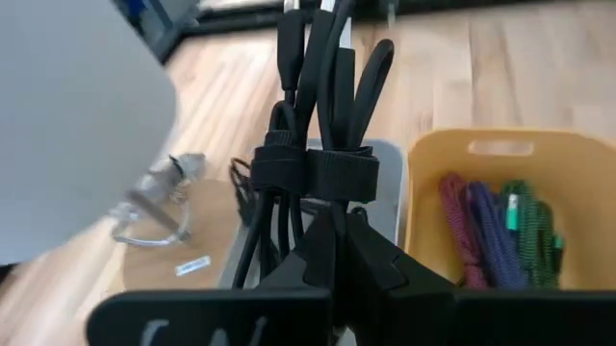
The vector from the spot at pixel 384,100 to the white lampshade seen at 66,125 has a length of 0.348m.
The spot at pixel 244,218 lies at roughly 0.268m from the camera.
The scene depth at the white lampshade seen at 66,125 is 0.130m.
The spot at pixel 524,32 and the spot at pixel 244,218 sit about 0.459m from each other.
The distance between the lens and the spot at pixel 384,100 is 0.405m.
